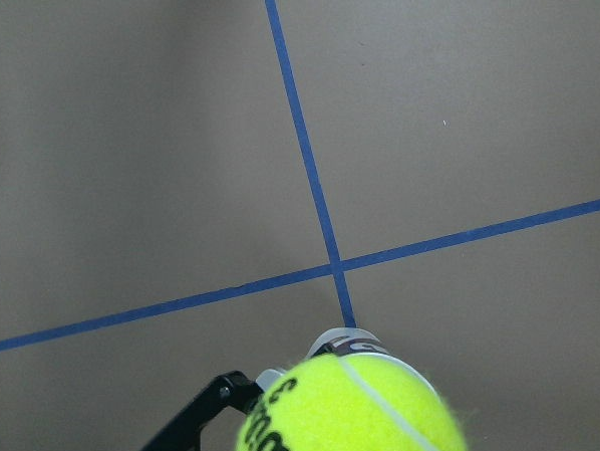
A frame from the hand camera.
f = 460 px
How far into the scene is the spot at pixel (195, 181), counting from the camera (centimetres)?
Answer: 45.7
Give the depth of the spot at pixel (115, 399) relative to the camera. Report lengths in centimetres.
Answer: 44.2
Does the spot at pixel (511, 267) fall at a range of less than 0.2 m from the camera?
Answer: Nope.
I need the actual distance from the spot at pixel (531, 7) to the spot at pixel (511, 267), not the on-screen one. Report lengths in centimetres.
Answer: 25.1
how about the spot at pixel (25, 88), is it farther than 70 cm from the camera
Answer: Nope.
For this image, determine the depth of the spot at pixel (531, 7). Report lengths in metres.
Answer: 0.441
